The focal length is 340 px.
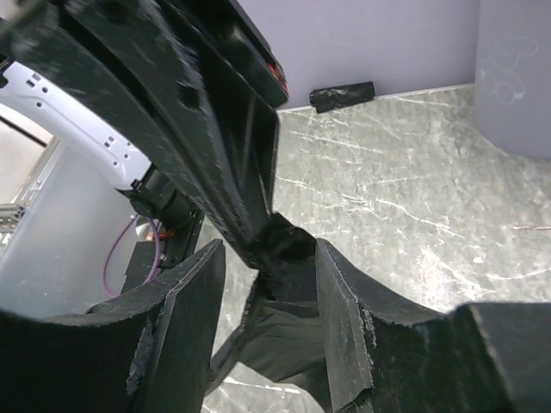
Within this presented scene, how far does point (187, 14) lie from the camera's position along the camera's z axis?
0.394ft

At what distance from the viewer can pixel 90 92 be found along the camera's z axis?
12.0 centimetres

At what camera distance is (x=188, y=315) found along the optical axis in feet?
0.297

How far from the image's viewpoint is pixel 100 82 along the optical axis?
0.117 meters

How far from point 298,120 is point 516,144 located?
0.370 m

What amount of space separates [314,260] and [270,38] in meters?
0.577

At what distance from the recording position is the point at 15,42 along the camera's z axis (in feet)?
0.356

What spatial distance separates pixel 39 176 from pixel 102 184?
241 mm

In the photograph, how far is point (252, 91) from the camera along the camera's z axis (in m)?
0.156

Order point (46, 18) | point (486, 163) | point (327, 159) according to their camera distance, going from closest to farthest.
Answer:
point (46, 18) < point (486, 163) < point (327, 159)

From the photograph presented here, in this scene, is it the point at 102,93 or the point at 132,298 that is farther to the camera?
the point at 102,93

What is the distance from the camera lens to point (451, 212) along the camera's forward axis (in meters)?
0.477

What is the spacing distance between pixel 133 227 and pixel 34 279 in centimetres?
23.3

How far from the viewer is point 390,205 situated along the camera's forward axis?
0.514m

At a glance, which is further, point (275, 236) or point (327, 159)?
point (327, 159)

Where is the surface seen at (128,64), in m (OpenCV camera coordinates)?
(-0.052, -0.047, 0.113)

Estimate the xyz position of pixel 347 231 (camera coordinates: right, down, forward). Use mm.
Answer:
(99, 40, 514)
